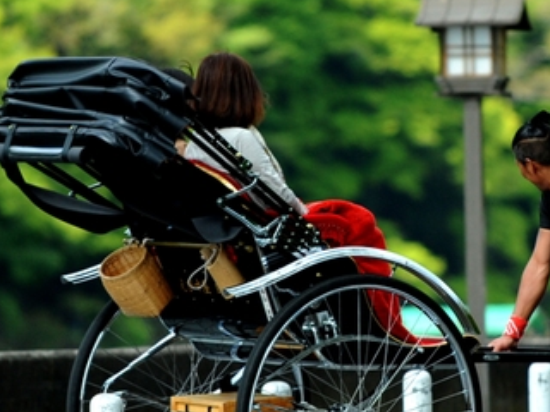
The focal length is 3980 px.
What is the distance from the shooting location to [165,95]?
1496 centimetres

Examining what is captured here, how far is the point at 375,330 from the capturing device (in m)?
15.5

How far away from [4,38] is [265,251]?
63450mm

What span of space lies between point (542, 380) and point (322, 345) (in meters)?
5.95

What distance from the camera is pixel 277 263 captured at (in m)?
15.5

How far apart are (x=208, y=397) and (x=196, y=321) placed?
27.9 inches

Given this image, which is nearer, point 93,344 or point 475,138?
point 93,344

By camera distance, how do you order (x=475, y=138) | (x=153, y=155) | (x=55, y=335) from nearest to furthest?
(x=153, y=155), (x=475, y=138), (x=55, y=335)

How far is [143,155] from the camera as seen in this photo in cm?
1462

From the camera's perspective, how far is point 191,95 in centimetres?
1536

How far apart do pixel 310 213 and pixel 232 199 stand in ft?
1.76

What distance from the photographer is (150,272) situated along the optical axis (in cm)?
1562

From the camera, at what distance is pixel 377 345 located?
1569cm

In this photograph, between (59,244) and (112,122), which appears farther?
(59,244)

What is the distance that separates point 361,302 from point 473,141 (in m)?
13.4

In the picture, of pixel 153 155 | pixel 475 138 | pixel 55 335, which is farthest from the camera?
pixel 55 335

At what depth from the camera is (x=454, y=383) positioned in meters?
29.8

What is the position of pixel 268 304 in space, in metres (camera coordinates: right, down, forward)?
(-0.02, 0.38, 15.47)

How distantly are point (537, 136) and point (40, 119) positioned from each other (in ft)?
7.07

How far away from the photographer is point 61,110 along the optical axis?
14.9 meters

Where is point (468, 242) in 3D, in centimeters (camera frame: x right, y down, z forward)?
(143, 27, 2941)

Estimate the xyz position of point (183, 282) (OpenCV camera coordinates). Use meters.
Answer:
(-0.37, 0.30, 15.88)

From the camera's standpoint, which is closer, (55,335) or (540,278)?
(540,278)
